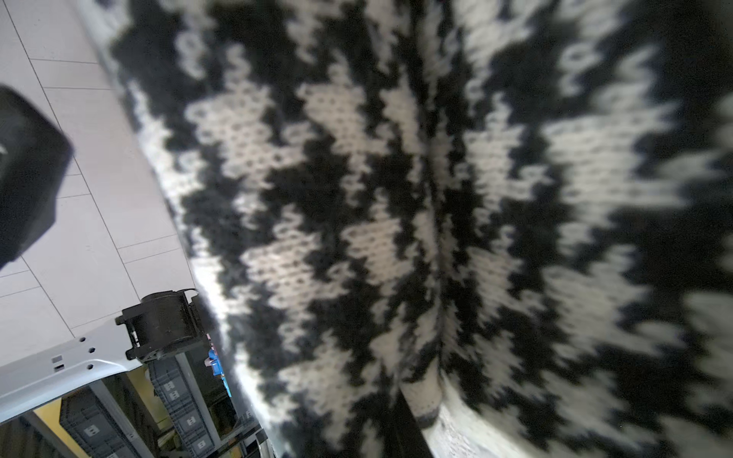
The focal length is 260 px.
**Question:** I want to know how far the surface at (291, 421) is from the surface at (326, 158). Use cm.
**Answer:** The surface at (326, 158) lies at a distance from the surface at (291, 421) of about 5.7 centimetres.

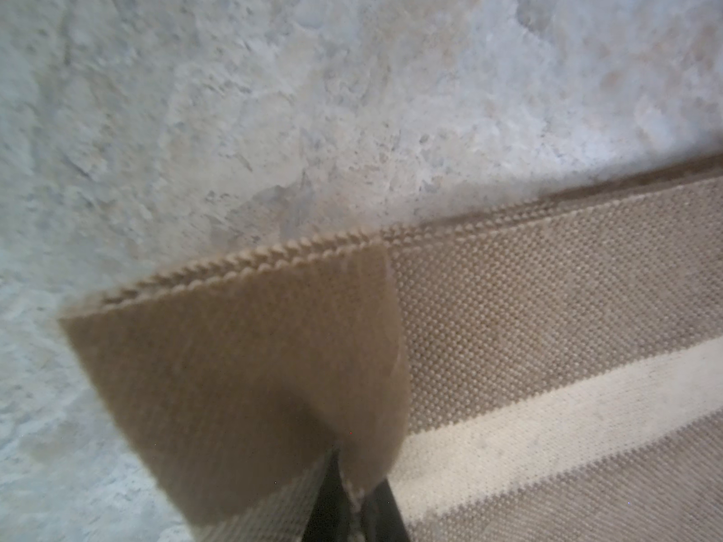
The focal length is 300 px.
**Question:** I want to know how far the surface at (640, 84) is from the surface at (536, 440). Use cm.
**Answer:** The surface at (536, 440) lies at a distance from the surface at (640, 84) of about 11.1 centimetres.

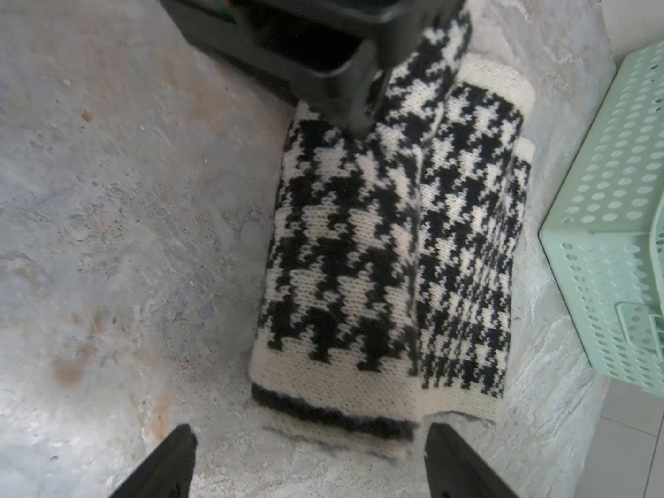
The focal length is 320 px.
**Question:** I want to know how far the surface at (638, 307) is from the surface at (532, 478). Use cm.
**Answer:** The surface at (532, 478) lies at a distance from the surface at (638, 307) of about 19.5 centimetres.

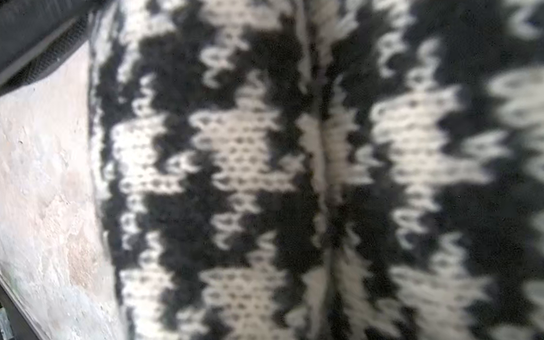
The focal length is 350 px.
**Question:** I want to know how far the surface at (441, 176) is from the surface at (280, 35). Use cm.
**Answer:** The surface at (280, 35) lies at a distance from the surface at (441, 176) of about 3.5 centimetres.

